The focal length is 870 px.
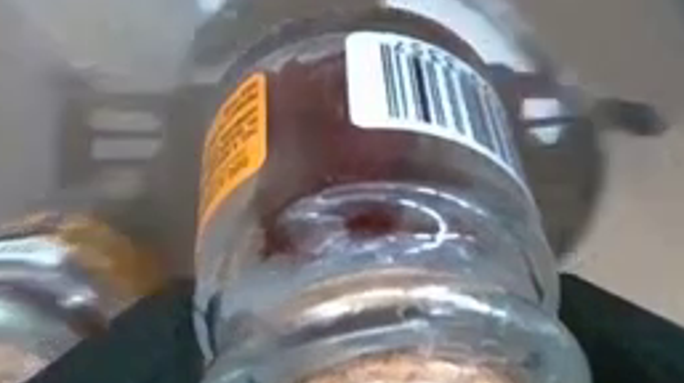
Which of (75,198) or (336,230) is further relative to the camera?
(75,198)

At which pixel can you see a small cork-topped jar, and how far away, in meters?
[365, 275], 0.082 meters

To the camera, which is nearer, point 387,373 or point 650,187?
point 387,373

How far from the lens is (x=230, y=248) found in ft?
0.305

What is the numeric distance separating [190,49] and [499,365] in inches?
3.85

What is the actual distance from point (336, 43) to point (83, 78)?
6.8cm

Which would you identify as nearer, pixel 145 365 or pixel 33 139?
pixel 145 365

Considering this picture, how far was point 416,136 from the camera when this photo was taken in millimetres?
95

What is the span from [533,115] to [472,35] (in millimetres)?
19

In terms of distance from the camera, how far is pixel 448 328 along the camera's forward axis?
79mm

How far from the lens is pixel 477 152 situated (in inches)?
3.84

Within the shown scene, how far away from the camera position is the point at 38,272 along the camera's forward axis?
0.129 meters

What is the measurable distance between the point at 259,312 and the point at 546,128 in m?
0.096

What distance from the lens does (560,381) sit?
0.083 metres

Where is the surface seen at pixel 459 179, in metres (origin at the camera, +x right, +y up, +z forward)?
(0.012, 0.001, 0.092)

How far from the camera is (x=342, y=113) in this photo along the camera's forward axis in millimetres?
98

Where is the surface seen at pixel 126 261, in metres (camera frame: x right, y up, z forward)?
(-0.036, -0.012, 0.143)

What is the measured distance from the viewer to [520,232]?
0.092m
